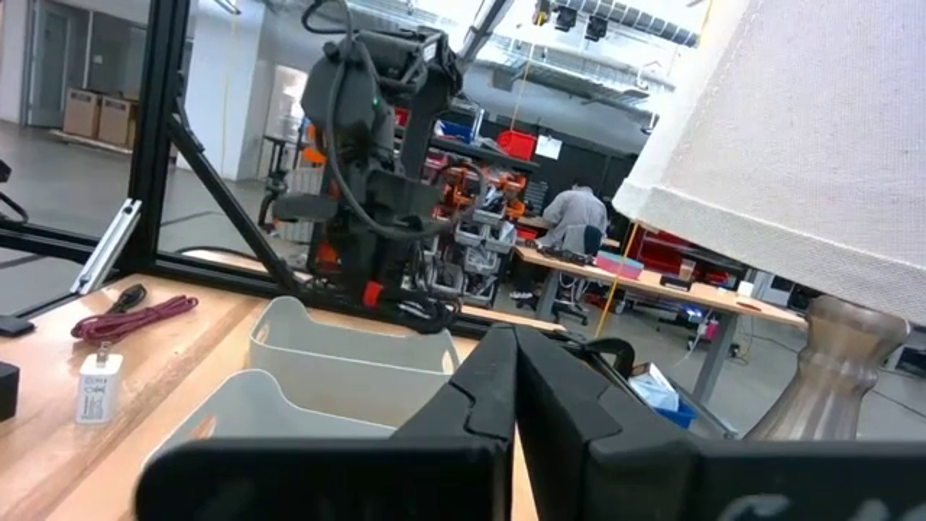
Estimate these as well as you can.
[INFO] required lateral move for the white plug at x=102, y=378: left
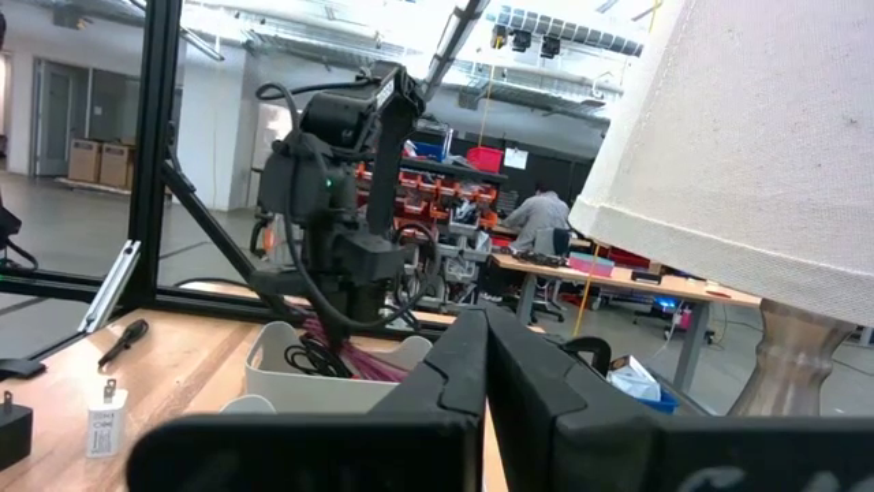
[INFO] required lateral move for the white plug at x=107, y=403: left
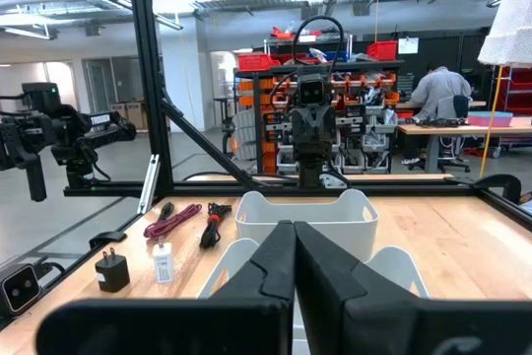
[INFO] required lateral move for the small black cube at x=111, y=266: left
